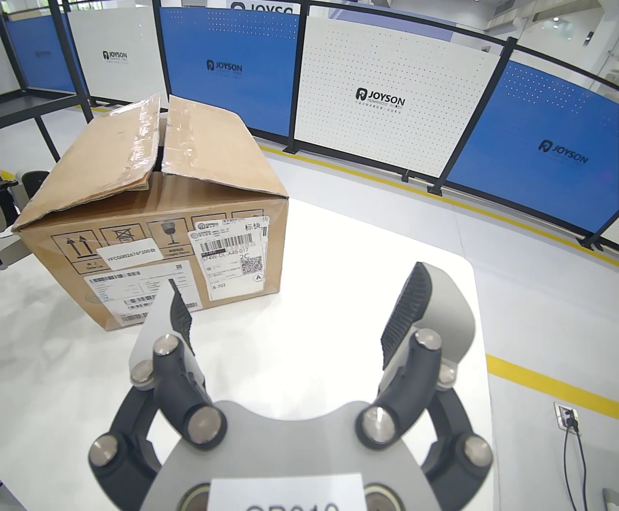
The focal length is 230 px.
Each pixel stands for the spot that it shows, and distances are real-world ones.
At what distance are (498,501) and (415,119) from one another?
2364mm

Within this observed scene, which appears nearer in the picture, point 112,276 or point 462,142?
point 112,276

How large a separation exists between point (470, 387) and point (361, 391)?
14.8 cm

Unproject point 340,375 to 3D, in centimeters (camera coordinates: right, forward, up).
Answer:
(4.3, 29.2, -14.9)

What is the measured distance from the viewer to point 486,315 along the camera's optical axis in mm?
1239

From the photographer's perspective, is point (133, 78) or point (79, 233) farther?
point (133, 78)

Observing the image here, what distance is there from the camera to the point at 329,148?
92.55 inches

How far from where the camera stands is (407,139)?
81.21 inches

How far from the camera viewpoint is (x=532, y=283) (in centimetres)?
146.3

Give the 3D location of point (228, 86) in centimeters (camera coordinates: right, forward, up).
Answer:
(-77.5, 224.1, 168.6)

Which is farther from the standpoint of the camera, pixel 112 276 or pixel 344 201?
pixel 344 201

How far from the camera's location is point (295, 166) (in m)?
2.15

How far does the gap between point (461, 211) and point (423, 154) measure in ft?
2.04

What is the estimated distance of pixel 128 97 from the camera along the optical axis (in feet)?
8.77

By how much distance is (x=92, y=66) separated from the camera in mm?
2505

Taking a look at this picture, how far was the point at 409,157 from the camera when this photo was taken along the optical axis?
2160mm

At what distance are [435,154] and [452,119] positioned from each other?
0.31 meters
